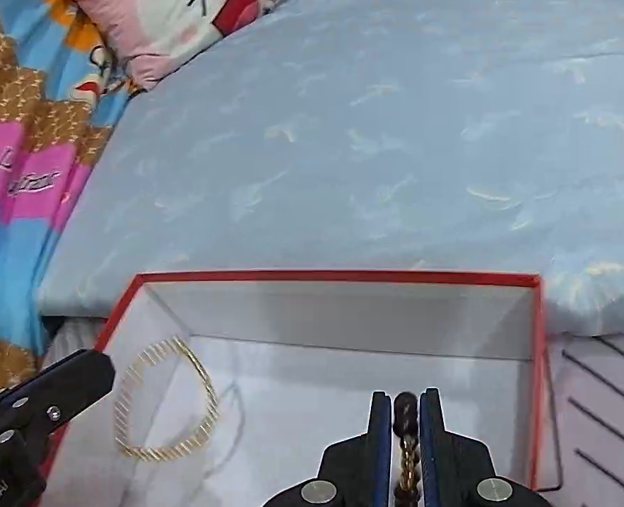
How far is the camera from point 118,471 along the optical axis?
0.747 ft

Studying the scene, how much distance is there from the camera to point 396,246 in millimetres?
238

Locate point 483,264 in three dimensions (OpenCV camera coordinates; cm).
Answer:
(8.5, 0.5, 20.6)

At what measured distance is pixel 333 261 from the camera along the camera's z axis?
24.8 cm

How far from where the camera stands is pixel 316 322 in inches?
8.93

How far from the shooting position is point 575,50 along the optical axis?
1.114 feet

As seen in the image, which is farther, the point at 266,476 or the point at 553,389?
the point at 266,476

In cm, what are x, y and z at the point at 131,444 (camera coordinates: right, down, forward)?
(-11.9, 11.3, 24.0)

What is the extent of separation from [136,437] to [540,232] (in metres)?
0.267

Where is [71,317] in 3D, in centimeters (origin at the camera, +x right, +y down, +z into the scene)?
(-24.0, 5.4, 38.2)

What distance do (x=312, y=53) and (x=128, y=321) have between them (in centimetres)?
40.9

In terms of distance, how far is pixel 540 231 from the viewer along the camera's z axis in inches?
8.02

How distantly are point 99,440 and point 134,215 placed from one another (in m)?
0.215

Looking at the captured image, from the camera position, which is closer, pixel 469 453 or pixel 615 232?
pixel 469 453

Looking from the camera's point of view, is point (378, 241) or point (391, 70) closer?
point (378, 241)

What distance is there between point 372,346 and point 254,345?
0.262 feet

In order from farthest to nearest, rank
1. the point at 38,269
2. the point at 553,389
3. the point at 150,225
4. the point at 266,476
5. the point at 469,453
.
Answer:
the point at 38,269, the point at 150,225, the point at 266,476, the point at 553,389, the point at 469,453

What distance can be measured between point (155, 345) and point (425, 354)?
171 millimetres

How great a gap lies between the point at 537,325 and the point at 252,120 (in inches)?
13.90

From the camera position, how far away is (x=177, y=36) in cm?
71.5

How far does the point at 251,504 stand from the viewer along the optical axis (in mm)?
197

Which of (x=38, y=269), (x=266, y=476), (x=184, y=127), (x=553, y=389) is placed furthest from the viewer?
(x=184, y=127)

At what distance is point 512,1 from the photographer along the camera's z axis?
487 mm
